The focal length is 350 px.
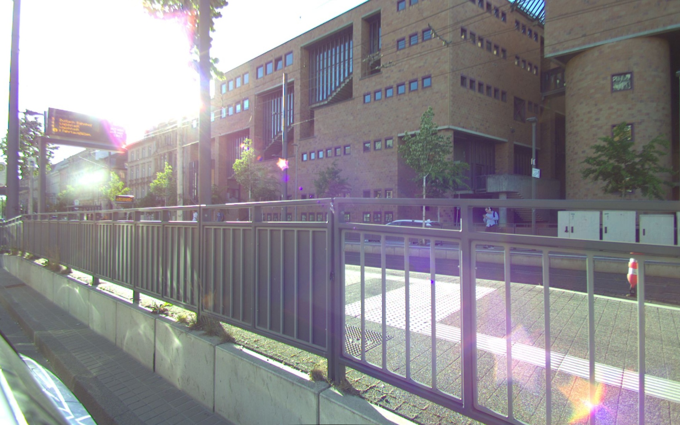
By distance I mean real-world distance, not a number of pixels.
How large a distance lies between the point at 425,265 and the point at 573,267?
151 inches

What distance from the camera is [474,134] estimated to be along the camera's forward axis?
29.4m

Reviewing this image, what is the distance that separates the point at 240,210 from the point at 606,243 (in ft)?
135

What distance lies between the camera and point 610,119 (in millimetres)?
23372

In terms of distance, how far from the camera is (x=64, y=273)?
5.53m

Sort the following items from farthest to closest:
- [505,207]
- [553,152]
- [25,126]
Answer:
[553,152], [505,207], [25,126]

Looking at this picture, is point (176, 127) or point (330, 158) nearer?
point (176, 127)

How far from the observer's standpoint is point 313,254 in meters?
13.8

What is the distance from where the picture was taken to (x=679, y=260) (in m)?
8.75

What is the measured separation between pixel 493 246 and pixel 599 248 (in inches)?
125

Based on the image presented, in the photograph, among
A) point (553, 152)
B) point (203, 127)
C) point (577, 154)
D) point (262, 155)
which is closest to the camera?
point (203, 127)

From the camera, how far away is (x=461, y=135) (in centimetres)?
2970

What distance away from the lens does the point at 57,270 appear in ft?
19.3

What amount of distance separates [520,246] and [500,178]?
59.7 feet

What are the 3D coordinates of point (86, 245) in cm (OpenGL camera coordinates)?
(-345, -46, -493)

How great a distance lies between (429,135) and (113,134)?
1091 cm

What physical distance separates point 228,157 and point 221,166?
5.46 feet

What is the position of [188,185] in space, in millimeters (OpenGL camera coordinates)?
(-23131, 3952, -55776)

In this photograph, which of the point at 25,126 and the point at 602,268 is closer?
the point at 602,268

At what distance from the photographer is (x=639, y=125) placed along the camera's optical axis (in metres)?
22.7

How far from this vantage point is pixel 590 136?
24.3m

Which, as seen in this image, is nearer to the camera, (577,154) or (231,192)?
(577,154)

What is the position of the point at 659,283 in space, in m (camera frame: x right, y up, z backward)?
(6.88, -1.49, -7.48)
